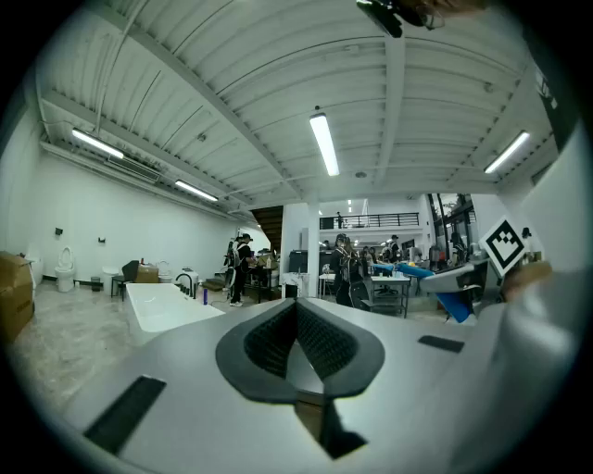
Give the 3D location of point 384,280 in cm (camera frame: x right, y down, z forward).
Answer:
(165.0, 88.3, 226.2)

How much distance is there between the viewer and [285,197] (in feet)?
12.00

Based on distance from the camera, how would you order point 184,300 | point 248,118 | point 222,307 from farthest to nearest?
point 222,307 → point 248,118 → point 184,300

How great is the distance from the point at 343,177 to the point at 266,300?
11.294ft

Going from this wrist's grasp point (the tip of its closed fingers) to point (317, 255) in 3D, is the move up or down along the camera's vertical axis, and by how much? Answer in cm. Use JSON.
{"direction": "down", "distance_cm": 46.0}

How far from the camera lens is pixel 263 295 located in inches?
135.50

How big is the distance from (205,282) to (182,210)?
2314 millimetres

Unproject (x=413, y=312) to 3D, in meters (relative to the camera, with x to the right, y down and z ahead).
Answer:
(2.469, 1.648, 2.154)

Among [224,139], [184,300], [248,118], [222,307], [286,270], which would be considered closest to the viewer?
[184,300]

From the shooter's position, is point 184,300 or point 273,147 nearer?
point 184,300

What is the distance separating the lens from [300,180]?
304.0 centimetres

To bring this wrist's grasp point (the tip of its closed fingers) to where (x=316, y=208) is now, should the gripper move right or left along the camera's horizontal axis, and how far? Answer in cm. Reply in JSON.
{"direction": "right", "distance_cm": 51.4}

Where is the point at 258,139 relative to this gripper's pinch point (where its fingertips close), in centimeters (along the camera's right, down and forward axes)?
(-55.8, -150.0, 175.9)

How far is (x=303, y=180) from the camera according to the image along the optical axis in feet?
10.04

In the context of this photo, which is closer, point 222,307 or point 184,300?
point 184,300

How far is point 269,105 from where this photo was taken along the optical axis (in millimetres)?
1305

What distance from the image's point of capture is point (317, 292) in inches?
117.36

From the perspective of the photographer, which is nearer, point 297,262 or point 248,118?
point 248,118

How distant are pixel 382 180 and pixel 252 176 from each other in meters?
2.79

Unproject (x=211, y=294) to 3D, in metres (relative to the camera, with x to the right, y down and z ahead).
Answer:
(-2.155, 1.594, 3.139)

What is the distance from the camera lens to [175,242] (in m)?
3.23

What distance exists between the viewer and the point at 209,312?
1094 millimetres

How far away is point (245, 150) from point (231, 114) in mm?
769

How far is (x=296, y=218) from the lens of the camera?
4.44 metres

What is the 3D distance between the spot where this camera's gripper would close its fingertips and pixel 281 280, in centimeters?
360.9

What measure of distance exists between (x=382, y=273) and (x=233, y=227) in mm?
5157

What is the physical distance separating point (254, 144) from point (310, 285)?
2912 millimetres
